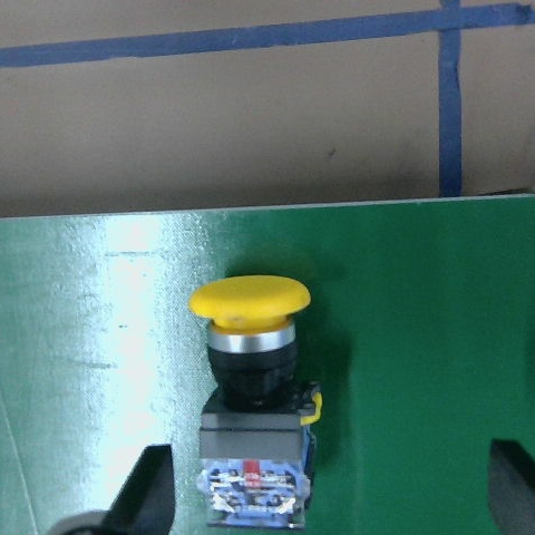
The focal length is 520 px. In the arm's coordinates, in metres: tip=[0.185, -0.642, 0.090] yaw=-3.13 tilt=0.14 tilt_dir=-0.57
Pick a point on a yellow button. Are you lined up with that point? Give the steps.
Yellow button: pixel (251, 303)
Spot straight below the gripper: (332, 422)
Gap right in the image ≈ -0.023 m
Gap up in the image ≈ 0.046 m
Image right, in the arm's axes = (cos(yaw), sin(yaw)) = (cos(-3.13), sin(-3.13)) = (-1.000, -0.012)
Image up, in the arm's axes = (-sin(yaw), cos(yaw)) = (0.012, -1.000)
Move = gap right * image right + gap up * image up = -0.023 * (-1.000, -0.012) + 0.046 * (0.012, -1.000) = (0.024, -0.046) m
Goal = tip + move = (0.185, -0.642) + (0.024, -0.046) = (0.209, -0.688) m
Length of the move = sqrt(0.024^2 + (-0.046)^2) = 0.052 m
Lined up (within 0.02 m)? 0.052 >= 0.02, so no
